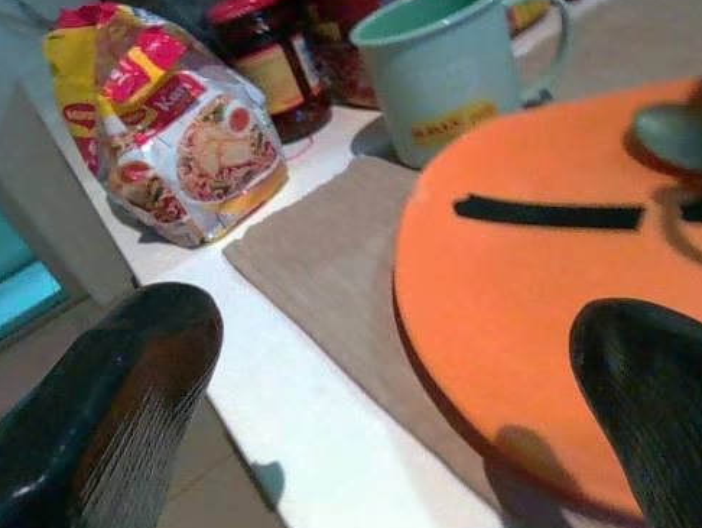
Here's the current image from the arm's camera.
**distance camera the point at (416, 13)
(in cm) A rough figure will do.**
about 34 cm

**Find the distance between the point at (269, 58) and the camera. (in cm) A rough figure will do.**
about 41 cm

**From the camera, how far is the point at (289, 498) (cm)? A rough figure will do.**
about 19 cm

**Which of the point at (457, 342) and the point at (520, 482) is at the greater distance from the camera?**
the point at (457, 342)

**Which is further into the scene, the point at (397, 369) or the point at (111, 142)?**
the point at (111, 142)

